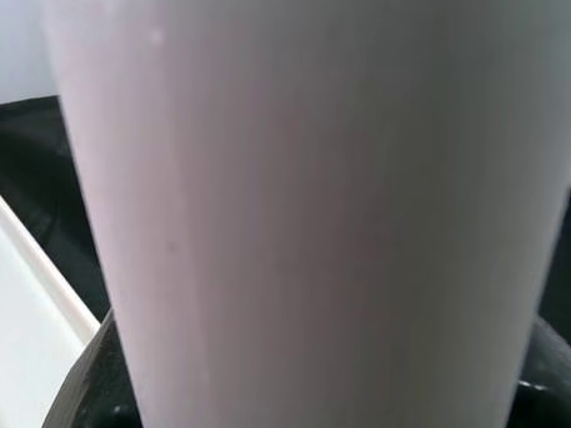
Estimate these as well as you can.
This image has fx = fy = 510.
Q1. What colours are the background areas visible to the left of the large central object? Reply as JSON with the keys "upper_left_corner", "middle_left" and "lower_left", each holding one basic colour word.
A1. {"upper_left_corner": "grey", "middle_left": "black", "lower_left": "white"}

Q2. What is the Euclidean distance between the point near (312, 209) and the surface at (379, 44)?
A2. 1.5cm.

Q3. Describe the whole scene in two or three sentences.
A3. A smooth, pale grey-white object that narrows toward the bottom fills most of the view, very close to the camera and out of focus. Dark material shows on both sides of it, with a white edge or panel at the lower left. Dark, shiny parts, probably the gripper's, are visible at the bottom corners.

Q4. Find the depth of the point near (312, 209).
A4. 4.6cm.

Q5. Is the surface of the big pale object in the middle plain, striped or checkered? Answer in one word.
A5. Plain

